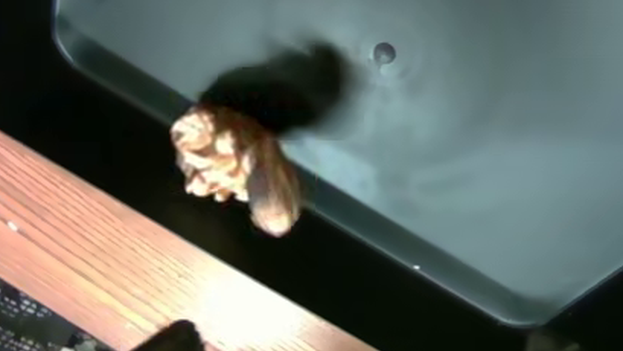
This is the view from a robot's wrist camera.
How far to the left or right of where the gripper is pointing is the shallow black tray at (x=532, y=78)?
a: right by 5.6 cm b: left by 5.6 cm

a

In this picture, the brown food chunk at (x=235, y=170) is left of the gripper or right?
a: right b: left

b

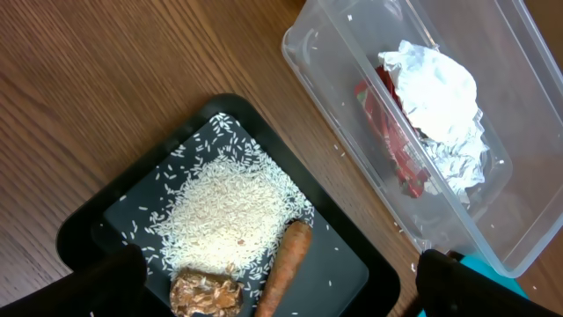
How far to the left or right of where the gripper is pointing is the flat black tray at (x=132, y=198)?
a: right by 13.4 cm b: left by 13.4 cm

b

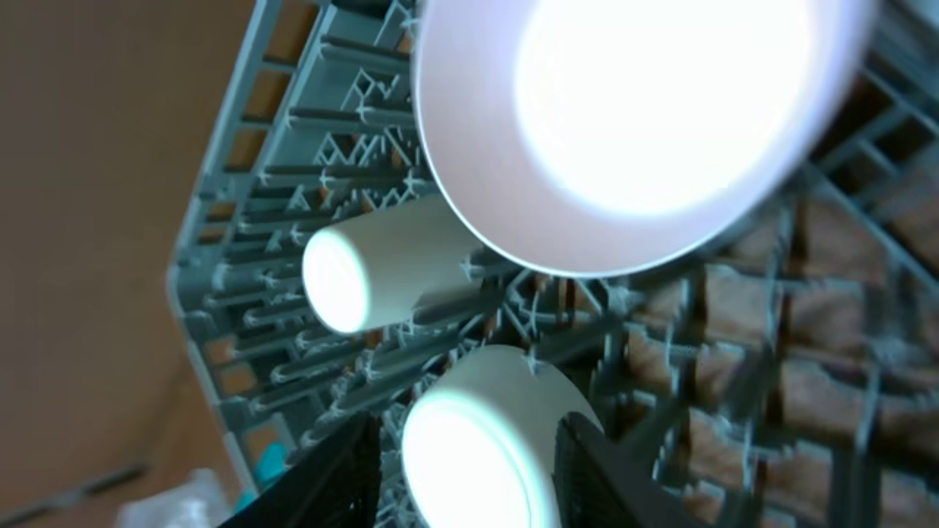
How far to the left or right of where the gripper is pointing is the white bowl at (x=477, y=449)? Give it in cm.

right by 0.5 cm

